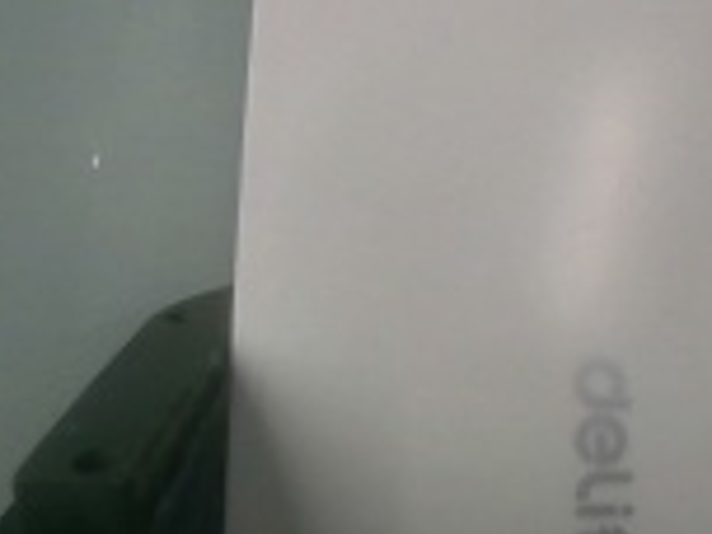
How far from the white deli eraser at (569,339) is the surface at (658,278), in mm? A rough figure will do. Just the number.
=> 9
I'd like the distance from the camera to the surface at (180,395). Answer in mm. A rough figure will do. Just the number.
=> 77
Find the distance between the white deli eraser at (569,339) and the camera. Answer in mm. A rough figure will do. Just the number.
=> 77
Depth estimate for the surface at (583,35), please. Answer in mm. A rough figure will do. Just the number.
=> 86
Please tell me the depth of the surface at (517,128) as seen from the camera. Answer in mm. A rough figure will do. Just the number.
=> 84
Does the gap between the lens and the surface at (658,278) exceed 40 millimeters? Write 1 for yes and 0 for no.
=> 1
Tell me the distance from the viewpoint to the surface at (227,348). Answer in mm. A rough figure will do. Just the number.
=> 84
